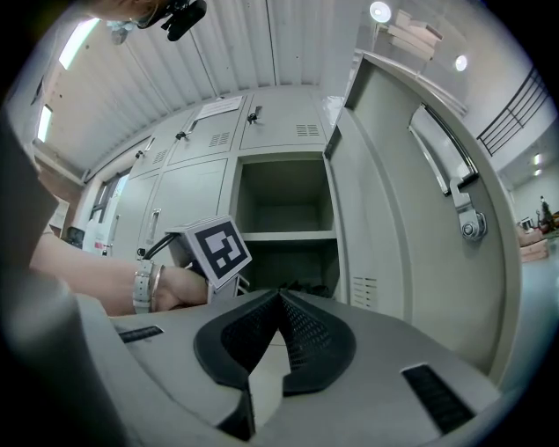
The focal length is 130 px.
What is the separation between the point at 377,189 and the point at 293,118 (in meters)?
0.404

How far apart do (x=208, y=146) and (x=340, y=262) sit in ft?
1.668

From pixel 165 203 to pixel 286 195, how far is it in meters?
0.470

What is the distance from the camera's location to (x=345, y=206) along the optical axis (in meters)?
0.260

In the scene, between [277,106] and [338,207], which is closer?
[338,207]

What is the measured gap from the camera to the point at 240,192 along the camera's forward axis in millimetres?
358

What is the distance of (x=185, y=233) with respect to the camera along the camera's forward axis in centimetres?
10.8

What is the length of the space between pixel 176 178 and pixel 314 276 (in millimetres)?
694

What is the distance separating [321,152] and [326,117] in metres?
0.191

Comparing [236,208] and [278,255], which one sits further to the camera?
[278,255]

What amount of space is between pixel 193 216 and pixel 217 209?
0.072 metres

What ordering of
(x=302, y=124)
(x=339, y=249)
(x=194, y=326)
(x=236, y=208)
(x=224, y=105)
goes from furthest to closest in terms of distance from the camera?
(x=224, y=105) → (x=302, y=124) → (x=236, y=208) → (x=339, y=249) → (x=194, y=326)

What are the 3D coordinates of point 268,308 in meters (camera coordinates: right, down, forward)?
(-0.008, 0.060, 0.085)

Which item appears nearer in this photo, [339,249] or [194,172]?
[339,249]

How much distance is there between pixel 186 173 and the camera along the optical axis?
0.346 metres

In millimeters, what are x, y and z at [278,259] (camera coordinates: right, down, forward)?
(-4, 179, 655)

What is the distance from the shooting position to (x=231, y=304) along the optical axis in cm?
7.6

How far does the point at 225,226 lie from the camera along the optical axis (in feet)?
0.489

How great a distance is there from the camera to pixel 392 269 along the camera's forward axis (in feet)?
0.407

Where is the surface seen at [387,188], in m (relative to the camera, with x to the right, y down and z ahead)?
(0.135, -0.043, 0.136)

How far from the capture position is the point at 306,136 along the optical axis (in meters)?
0.351

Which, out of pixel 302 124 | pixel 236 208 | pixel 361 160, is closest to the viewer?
pixel 361 160

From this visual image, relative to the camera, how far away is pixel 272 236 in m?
0.328
